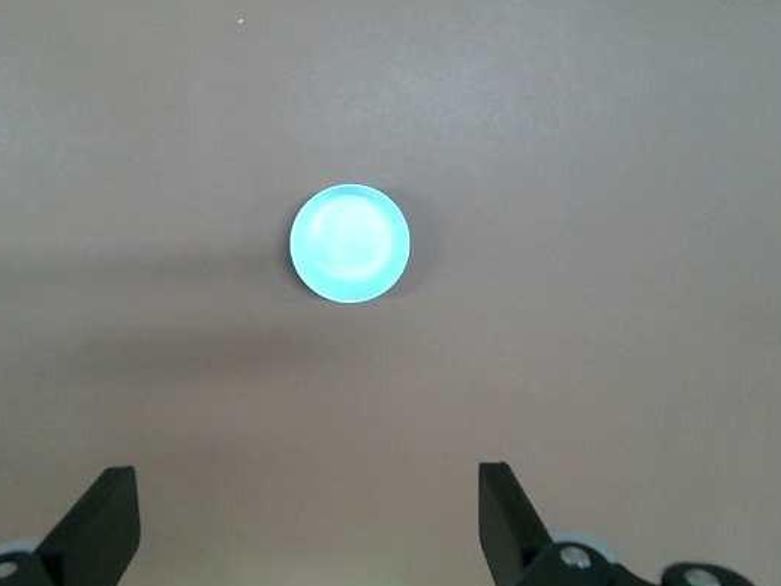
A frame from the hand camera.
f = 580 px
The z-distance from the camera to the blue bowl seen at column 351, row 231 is 0.598 m.
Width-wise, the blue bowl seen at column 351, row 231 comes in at 0.121 m.
